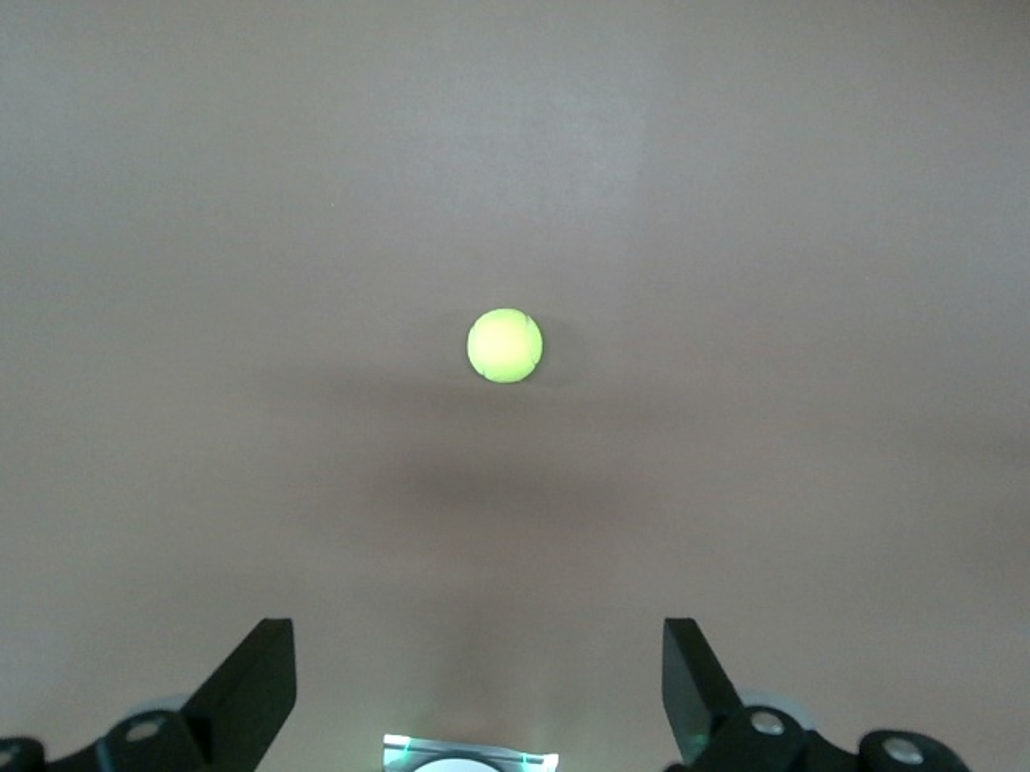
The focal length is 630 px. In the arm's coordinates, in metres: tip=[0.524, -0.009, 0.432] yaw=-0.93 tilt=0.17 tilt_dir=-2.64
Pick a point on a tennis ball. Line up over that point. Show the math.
Tennis ball: pixel (506, 341)
Going straight down, the gripper lands at: (517, 352)
Error right in the picture ≈ -0.010 m
Error up in the picture ≈ 0.010 m
Picture right, in the arm's axes = (cos(yaw), sin(yaw)) = (cos(-0.93), sin(-0.93)) = (0.598, -0.802)
Picture up, in the arm's axes = (-sin(yaw), cos(yaw)) = (0.802, 0.598)
Move = error right × picture right + error up × picture up = -0.010 × (0.598, -0.802) + 0.010 × (0.802, 0.598) = (0.002, 0.014) m
Target = tip + move = (0.524, -0.009) + (0.002, 0.014) = (0.526, 0.005) m
Distance to move = √(0.002² + 0.014²) = 0.014 m
Lined up before moving (within 0.02 m)? 0.014 < 0.02, so yes
